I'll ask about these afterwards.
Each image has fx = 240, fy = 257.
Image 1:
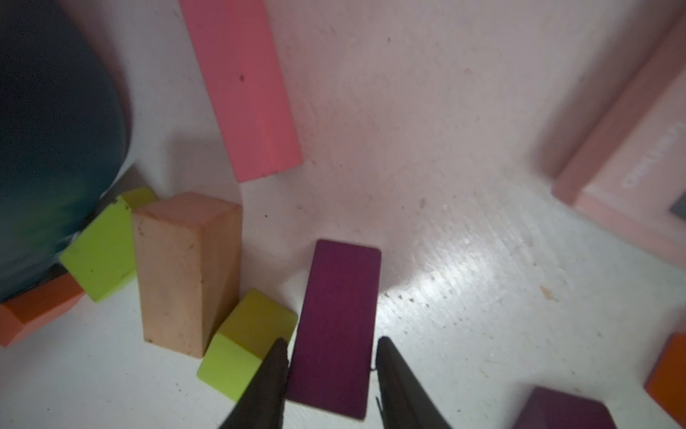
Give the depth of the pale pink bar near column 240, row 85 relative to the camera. about 7.0 centimeters
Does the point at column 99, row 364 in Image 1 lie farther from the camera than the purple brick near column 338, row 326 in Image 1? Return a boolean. true
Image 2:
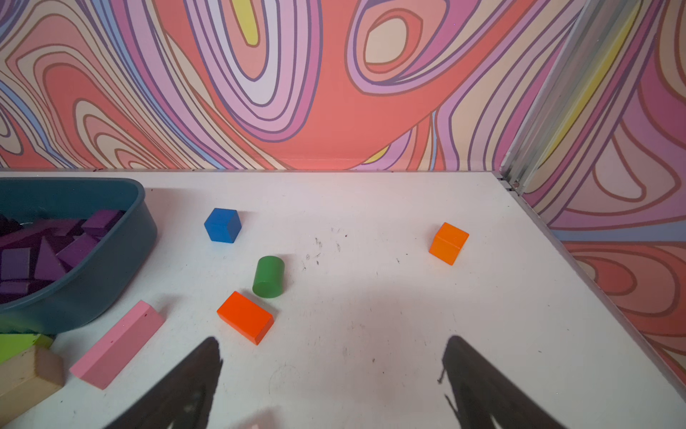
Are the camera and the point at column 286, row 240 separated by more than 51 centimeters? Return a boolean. false
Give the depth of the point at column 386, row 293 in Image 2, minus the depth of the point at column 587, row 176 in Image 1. 19.2 centimeters
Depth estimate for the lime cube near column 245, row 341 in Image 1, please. about 10.1 centimeters
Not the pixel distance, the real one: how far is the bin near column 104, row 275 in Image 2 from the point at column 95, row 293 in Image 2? about 1.7 centimeters
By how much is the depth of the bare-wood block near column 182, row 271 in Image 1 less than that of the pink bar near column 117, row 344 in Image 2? 10.7 centimeters
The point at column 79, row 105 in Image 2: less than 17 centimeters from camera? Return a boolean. false
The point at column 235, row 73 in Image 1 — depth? about 6.9 centimeters
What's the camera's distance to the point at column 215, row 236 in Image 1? about 9.6 centimeters
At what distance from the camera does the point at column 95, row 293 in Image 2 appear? about 23.0 centimeters
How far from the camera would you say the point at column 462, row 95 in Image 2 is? about 38.5 centimeters
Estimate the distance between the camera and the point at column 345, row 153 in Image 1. about 9.9 centimeters
